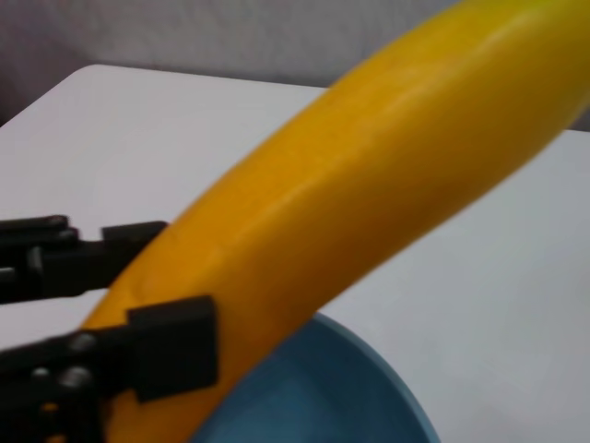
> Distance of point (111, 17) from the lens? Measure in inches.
25.5 in.
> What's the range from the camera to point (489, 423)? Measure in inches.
Somewhere near 11.3 in.
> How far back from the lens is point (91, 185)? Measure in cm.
It's roughly 54.4 cm from the lens.
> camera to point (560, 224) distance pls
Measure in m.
Looks like 0.373 m.
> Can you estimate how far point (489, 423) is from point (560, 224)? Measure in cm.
roughly 15.2 cm
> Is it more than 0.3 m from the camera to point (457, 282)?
Yep.
